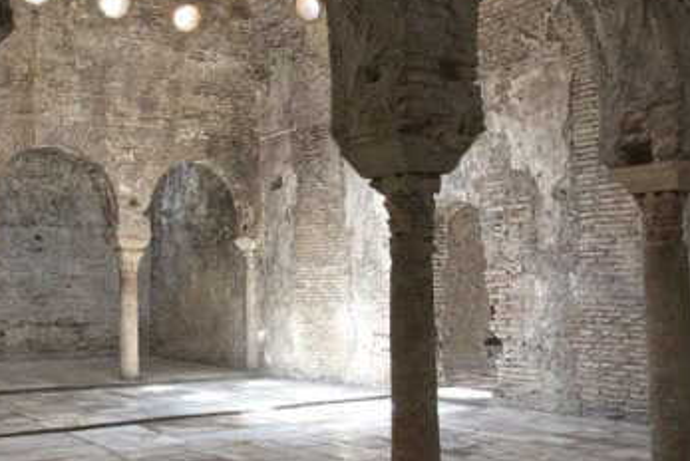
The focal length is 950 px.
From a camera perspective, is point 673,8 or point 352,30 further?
point 673,8

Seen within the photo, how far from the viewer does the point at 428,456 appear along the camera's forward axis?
6.00m

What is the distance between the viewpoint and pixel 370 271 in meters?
14.3

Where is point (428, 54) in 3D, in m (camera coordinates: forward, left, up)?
(6.13, -0.51, 1.12)

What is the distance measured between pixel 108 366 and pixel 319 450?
9.05m

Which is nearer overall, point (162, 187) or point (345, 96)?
point (345, 96)

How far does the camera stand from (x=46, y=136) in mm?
14067

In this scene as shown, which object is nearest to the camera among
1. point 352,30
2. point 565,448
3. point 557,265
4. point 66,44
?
point 352,30

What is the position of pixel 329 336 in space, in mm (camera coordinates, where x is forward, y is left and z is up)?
(15018, 297, -1638)

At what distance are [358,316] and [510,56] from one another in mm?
4584

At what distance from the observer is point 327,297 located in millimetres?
15044

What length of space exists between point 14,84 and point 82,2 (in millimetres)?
1704

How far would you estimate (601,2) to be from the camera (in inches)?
318

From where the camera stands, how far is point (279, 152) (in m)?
16.0

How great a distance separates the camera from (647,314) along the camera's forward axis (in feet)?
26.4

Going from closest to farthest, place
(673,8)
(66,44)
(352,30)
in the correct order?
1. (352,30)
2. (673,8)
3. (66,44)

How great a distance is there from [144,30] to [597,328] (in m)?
8.27

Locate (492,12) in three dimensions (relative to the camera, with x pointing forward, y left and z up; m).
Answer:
(12.28, -1.80, 2.75)

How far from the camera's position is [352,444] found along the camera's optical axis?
31.1ft

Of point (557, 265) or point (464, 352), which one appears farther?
point (464, 352)

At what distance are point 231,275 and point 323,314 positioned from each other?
2.83 m

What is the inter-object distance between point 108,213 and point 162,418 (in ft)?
16.4

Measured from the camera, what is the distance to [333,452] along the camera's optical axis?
9001 mm
